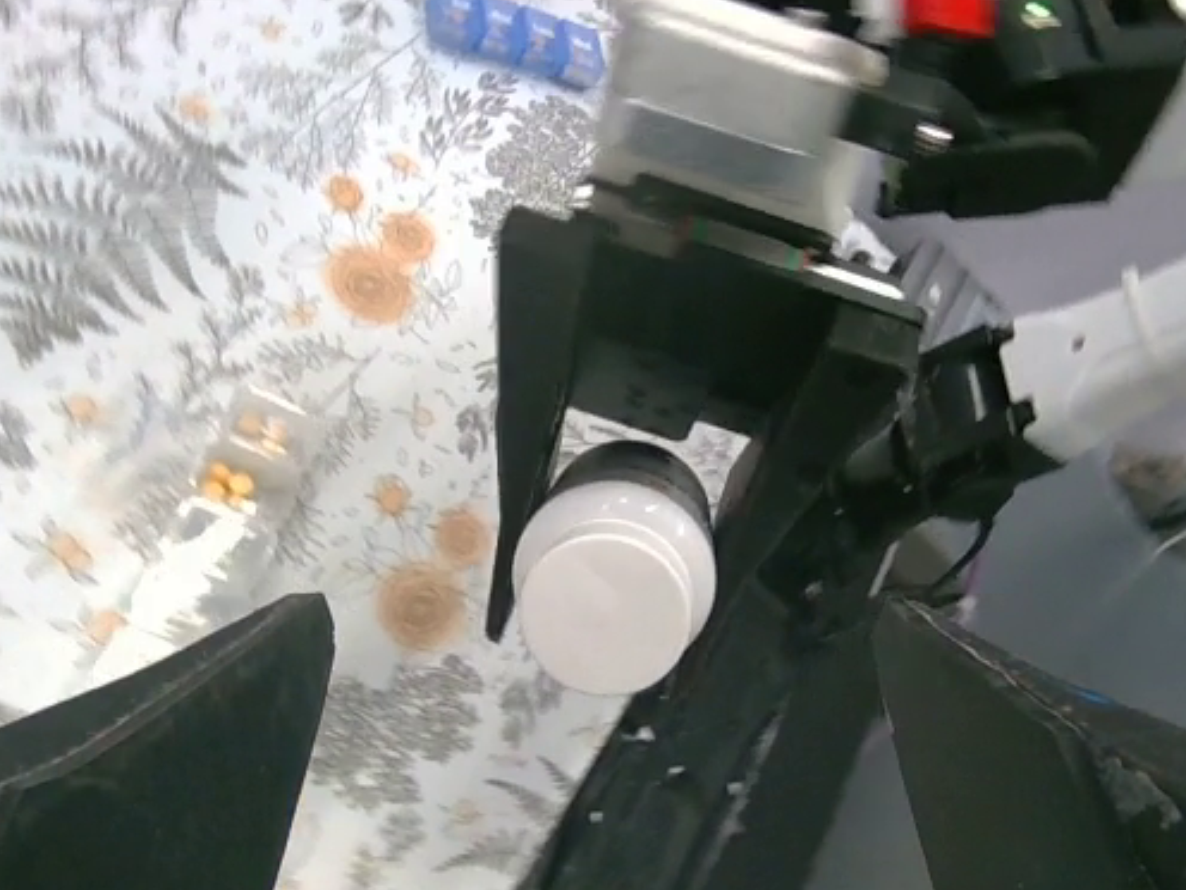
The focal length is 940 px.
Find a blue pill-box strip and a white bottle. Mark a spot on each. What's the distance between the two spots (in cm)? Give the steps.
Blue pill-box strip: pixel (469, 20), depth ≈ 56.5 cm
White bottle: pixel (613, 558), depth ≈ 20.5 cm
Offset across the image ≈ 31.8 cm
Depth offset = 56.5 - 20.5 = 36.0 cm
Distance = √(offset across the image² + depth offset²) = √(31.8² + 36.0²) = 48.0 cm
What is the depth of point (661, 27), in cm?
15.4
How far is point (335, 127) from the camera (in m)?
0.505
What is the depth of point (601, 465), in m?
0.249
